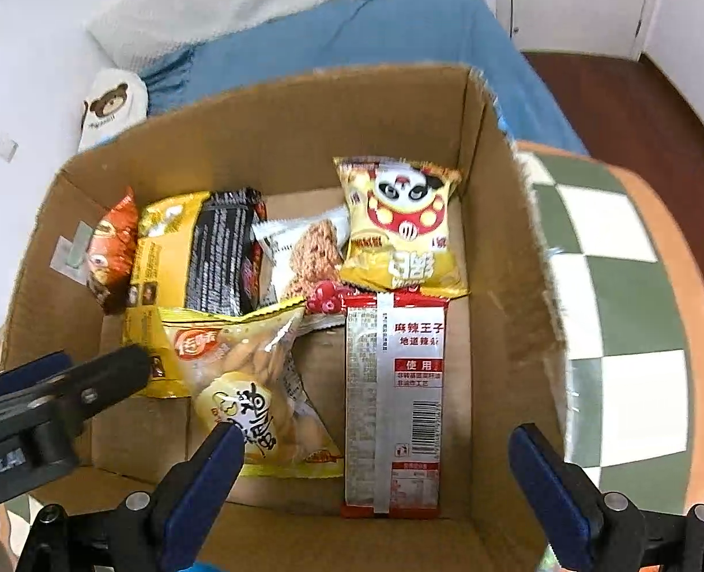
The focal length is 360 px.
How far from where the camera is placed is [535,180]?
25.8cm

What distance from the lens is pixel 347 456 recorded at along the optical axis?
18.8 cm

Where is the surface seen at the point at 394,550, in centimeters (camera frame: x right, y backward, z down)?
(1.8, -12.9, 11.9)

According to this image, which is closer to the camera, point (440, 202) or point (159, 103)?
point (440, 202)

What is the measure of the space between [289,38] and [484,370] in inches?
48.63

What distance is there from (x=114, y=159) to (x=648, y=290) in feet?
1.353

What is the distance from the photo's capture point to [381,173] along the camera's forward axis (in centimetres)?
20.7

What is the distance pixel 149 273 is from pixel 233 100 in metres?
0.131

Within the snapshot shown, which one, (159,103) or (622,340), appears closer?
(622,340)

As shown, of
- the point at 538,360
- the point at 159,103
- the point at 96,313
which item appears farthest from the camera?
the point at 159,103

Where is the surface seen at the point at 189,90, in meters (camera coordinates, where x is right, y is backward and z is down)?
(-0.574, -1.026, -0.702)

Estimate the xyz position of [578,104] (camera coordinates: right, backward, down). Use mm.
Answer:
(969, -1200, -845)

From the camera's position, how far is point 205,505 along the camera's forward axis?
74 millimetres

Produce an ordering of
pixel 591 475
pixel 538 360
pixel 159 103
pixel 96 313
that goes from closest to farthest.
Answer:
pixel 538 360 < pixel 591 475 < pixel 96 313 < pixel 159 103

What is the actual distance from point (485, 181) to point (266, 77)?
1002mm

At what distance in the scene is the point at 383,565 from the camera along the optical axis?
0.112 meters

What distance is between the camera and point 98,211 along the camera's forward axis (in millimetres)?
267

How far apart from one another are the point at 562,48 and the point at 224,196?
6.515ft

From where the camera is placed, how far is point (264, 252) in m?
0.258

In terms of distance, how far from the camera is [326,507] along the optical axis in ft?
0.612

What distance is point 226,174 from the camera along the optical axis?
24.7 centimetres

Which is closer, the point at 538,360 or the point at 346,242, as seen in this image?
the point at 538,360

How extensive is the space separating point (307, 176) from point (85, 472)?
0.968 ft
